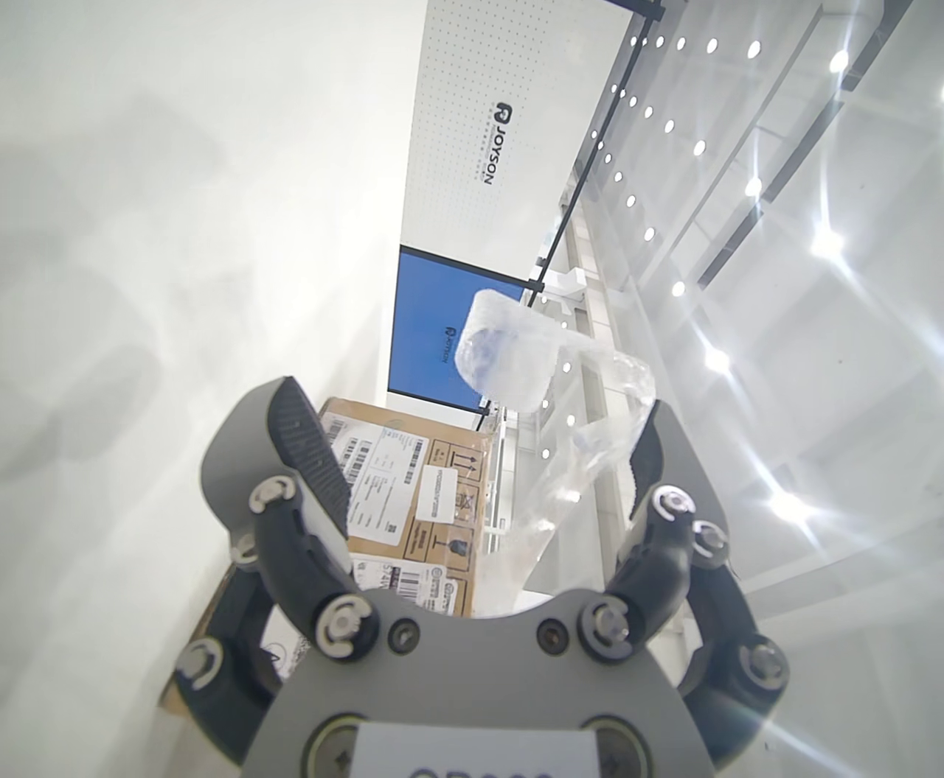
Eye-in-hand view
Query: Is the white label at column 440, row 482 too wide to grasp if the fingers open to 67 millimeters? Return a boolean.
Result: False
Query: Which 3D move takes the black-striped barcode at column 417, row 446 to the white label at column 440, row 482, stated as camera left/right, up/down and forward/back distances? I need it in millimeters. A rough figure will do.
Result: 22 millimeters to the right, 26 millimeters down, 18 millimeters back.
